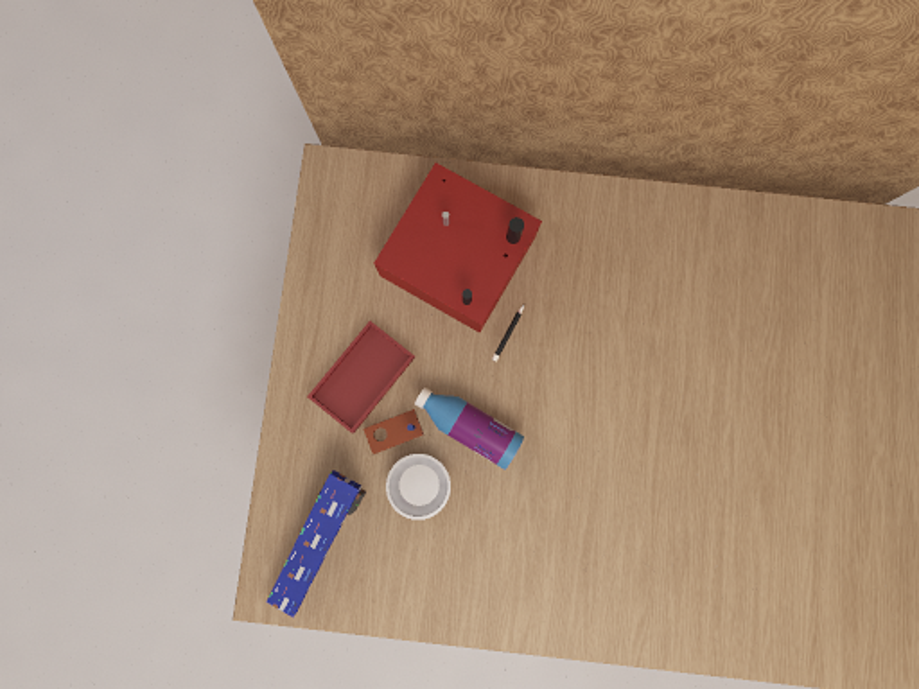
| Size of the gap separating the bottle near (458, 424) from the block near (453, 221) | 10.6 cm |
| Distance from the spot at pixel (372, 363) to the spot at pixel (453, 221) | 24.9 cm |
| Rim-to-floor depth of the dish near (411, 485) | 2.4 cm |
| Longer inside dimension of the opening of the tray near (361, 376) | 14.0 cm |
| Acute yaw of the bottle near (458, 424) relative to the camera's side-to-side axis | 31 deg |
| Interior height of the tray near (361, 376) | 1.2 cm |
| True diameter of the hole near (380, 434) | 2.1 cm |
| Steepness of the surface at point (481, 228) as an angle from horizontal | 0 deg |
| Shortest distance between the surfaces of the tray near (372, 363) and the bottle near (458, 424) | 4.4 cm |
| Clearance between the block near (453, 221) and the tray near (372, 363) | 7.0 cm |
